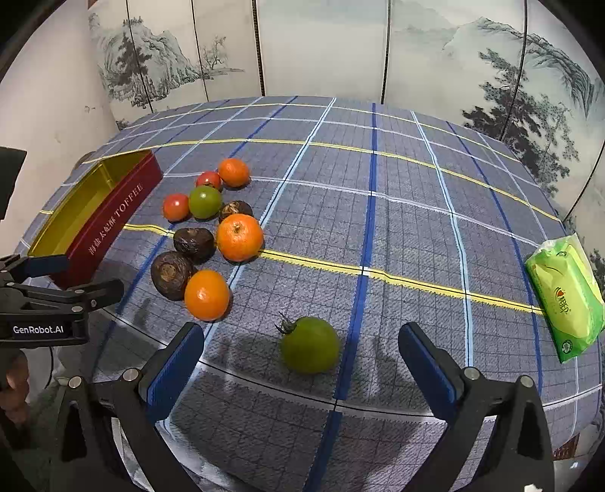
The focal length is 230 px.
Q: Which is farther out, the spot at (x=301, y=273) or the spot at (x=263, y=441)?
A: the spot at (x=301, y=273)
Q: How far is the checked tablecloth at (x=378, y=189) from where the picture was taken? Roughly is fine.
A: 26 cm
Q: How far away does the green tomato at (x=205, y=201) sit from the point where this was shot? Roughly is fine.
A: 22 cm
